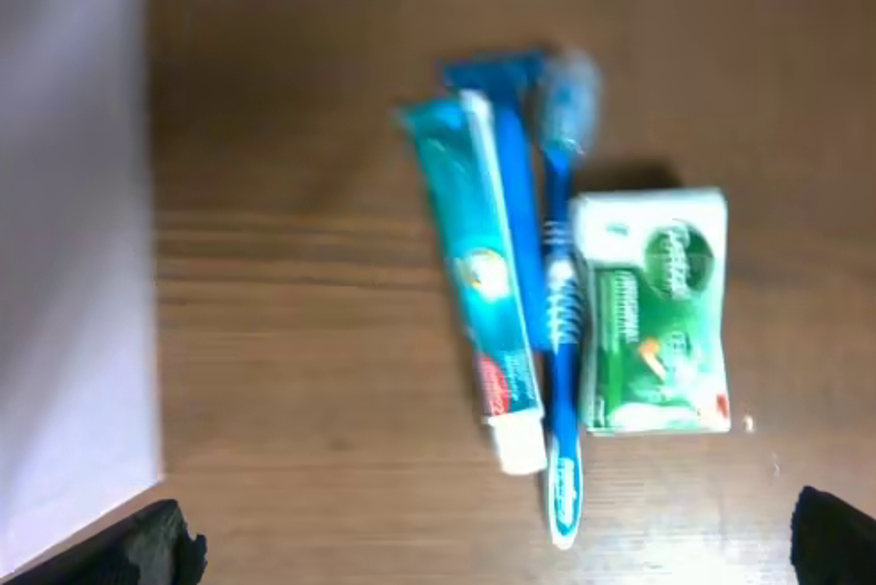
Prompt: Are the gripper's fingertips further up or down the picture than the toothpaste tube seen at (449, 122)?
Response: down

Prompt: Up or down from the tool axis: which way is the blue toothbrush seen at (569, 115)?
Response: up

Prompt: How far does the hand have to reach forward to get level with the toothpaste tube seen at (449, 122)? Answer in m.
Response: 0.166 metres

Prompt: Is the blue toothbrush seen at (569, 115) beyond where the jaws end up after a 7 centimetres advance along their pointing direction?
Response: yes

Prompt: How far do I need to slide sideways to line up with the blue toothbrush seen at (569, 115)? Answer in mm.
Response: 37 millimetres to the right

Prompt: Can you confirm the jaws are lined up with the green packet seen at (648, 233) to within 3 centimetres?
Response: no

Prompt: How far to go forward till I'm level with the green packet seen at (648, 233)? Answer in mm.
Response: 132 millimetres

